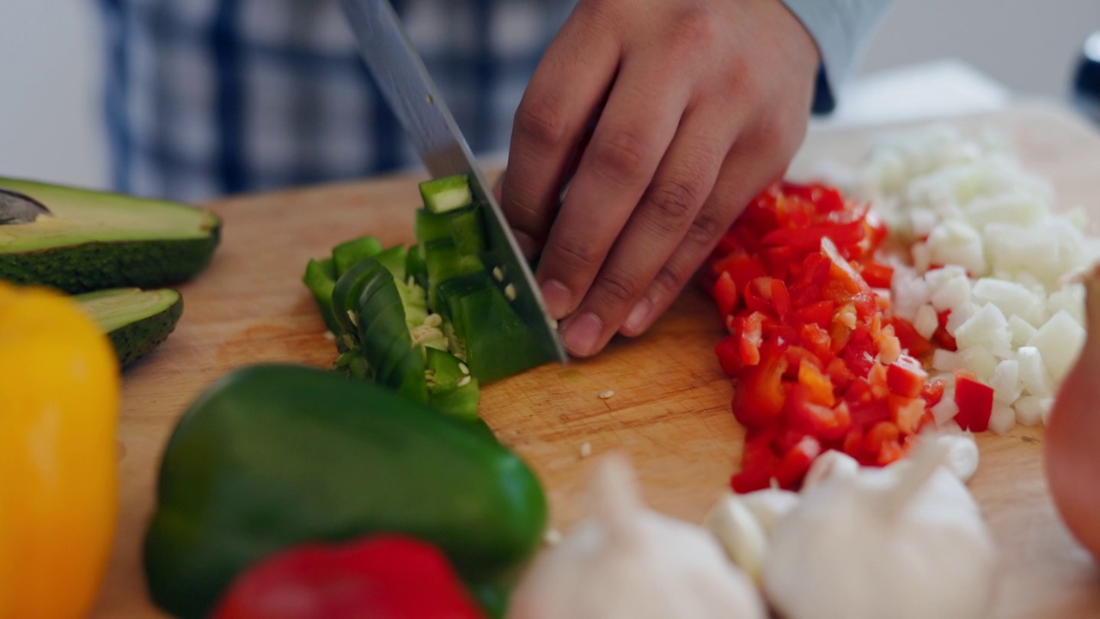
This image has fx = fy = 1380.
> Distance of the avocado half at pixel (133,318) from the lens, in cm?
Looks like 45.1 cm.
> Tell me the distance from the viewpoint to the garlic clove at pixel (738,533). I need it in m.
I'd say 0.373 m.
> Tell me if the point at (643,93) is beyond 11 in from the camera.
Yes
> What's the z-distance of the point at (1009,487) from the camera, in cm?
Maybe 41.9 cm.
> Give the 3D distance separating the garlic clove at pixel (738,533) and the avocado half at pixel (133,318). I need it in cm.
Around 21.1 cm, point to point.
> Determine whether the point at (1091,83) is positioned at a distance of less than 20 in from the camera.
No
